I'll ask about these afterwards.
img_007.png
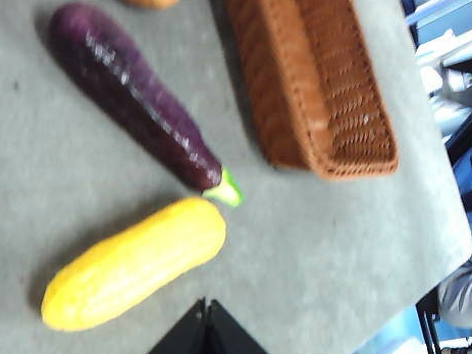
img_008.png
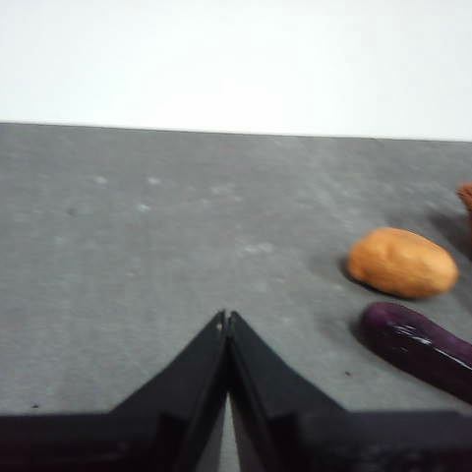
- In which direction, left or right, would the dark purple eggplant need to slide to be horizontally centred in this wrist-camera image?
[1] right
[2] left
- [2] left
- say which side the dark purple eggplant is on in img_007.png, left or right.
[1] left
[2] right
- [1] left
